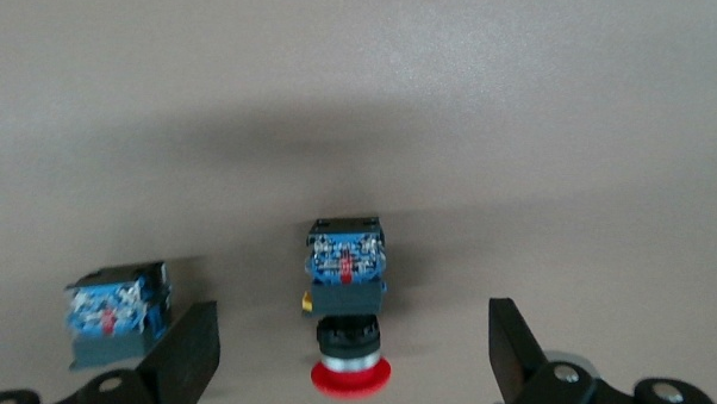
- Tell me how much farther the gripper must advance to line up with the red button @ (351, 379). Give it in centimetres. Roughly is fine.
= 4
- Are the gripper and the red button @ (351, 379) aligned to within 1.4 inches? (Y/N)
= N.
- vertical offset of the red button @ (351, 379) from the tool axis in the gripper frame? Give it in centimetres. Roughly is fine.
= down by 6
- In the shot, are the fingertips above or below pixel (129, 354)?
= Above.
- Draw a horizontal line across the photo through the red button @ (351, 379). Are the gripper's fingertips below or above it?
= Above.
